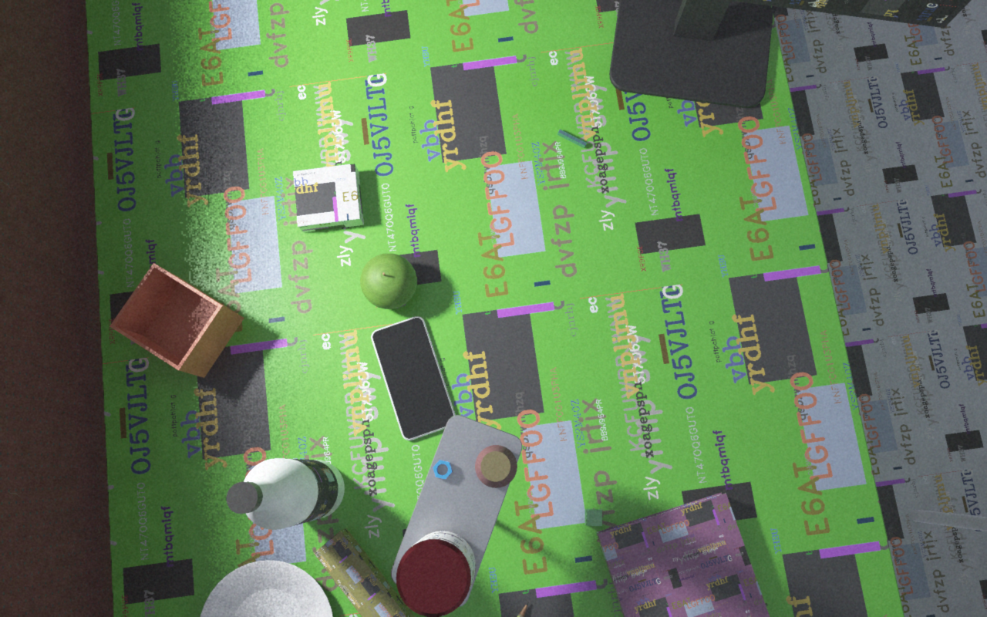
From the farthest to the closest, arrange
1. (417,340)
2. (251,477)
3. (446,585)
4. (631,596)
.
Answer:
1. (417,340)
2. (631,596)
3. (251,477)
4. (446,585)

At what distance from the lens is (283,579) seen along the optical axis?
105.6 centimetres

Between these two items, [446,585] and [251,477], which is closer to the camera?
[446,585]

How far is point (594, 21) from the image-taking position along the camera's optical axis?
1202 mm

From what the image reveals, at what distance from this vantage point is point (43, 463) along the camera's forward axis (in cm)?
100.5

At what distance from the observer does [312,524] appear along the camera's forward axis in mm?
1079

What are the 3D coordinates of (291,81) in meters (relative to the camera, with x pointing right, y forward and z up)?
(-0.290, 1.196, 0.327)

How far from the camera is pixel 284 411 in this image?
1107mm

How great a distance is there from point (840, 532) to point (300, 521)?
675 millimetres

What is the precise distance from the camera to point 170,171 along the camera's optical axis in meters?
1.17

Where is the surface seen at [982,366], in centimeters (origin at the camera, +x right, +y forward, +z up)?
(119.2, 202.2, -14.2)

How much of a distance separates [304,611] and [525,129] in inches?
27.89

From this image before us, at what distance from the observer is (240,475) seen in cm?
109.2

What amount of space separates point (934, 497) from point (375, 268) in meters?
1.58

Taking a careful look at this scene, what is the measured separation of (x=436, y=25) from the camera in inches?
47.51

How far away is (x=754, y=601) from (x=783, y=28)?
1671 millimetres
